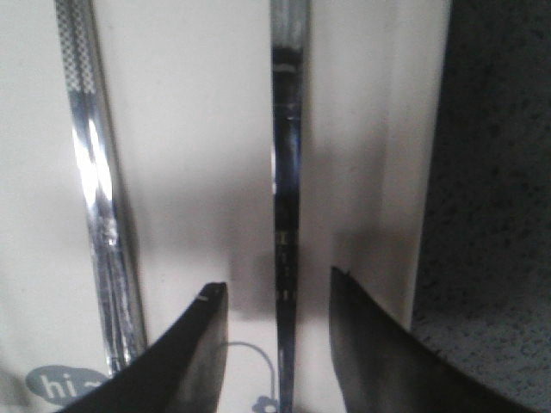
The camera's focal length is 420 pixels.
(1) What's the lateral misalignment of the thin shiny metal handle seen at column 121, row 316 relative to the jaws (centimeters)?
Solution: 5.2 centimeters to the left, roughly.
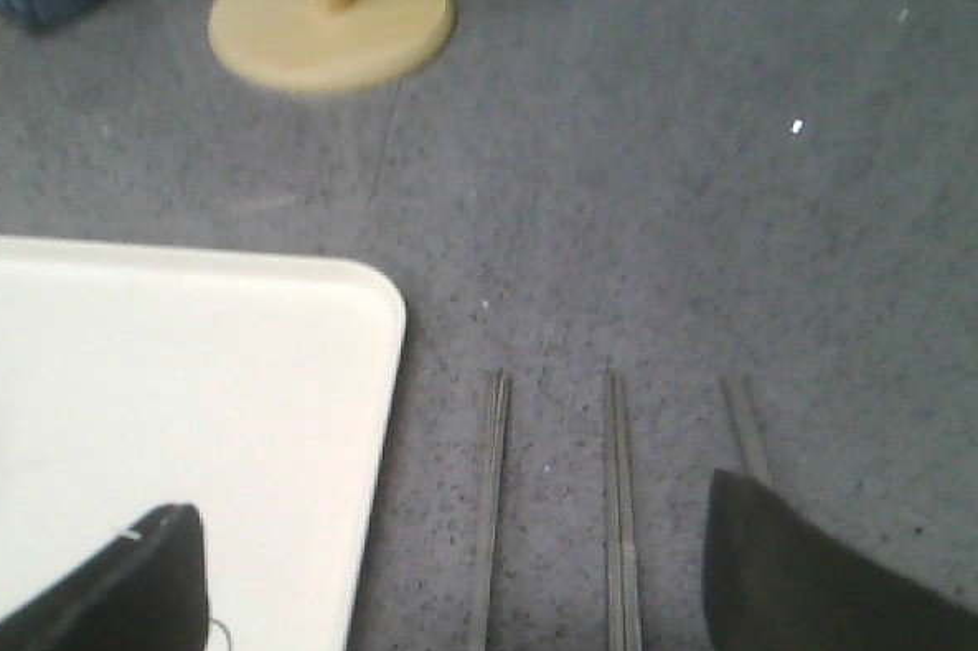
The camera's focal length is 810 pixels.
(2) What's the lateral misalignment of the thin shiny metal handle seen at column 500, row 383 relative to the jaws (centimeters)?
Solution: 1.8 centimeters to the right, roughly.
